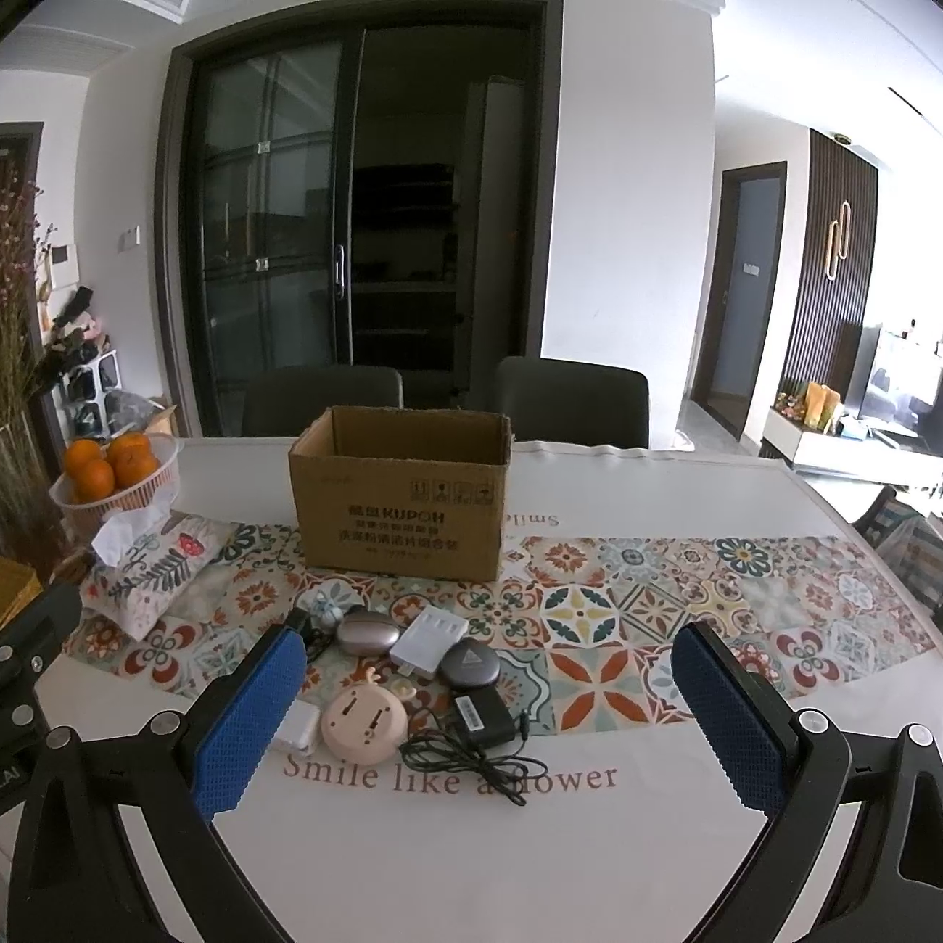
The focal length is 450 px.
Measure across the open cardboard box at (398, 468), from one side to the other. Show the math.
Physical span ≈ 20.9 cm
Edges: (388, 575), (404, 408)
Apparent span = √((404 - 388)² + (575 - 408)²) = 168 px
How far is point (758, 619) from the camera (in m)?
0.47
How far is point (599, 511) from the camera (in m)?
0.66
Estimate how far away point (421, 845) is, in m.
0.26
